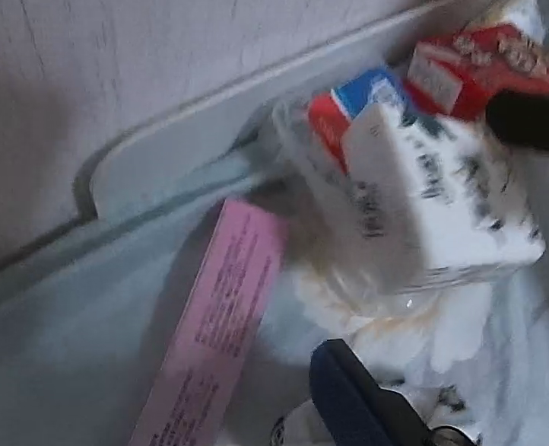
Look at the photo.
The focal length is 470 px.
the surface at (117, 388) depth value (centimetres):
13.0
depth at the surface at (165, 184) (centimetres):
15.3
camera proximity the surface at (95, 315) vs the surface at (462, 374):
surface at (95, 315)
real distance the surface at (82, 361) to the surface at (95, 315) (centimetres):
1.5
